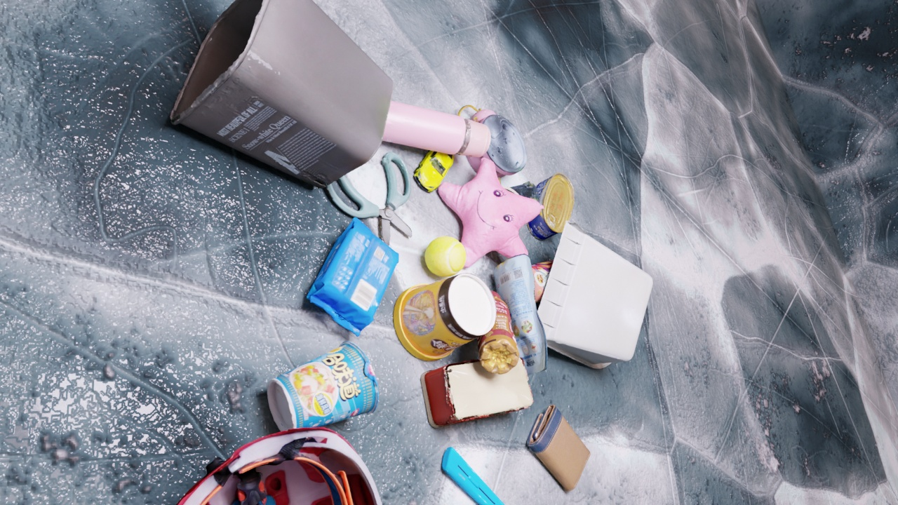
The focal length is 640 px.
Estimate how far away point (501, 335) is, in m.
0.968
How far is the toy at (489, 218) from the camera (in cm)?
111.0
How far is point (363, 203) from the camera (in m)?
0.987
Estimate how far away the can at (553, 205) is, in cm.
126.3
